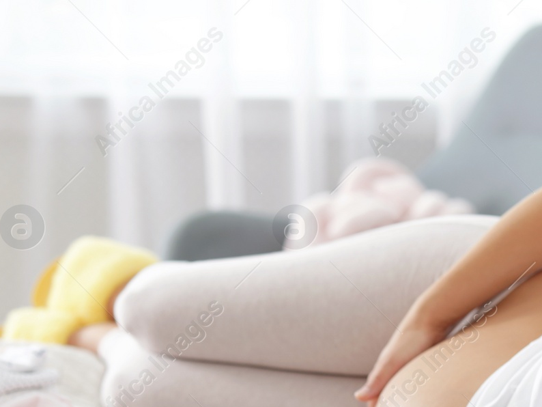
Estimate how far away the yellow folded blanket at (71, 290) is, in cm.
362.0
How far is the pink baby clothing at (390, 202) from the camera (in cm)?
455.6
